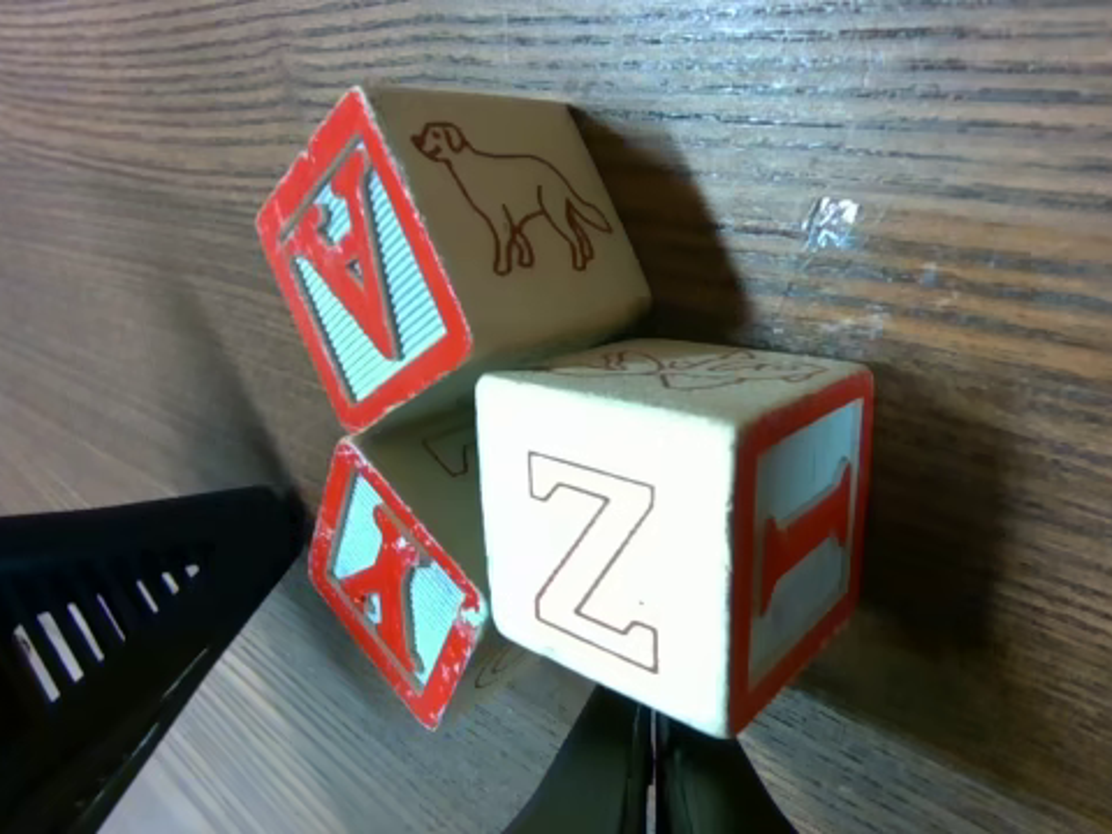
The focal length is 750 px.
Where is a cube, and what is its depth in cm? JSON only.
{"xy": [677, 452], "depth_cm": 6.1}
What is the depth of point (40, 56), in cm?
19.3
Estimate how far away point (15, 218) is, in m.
0.238
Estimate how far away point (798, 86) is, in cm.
7.7
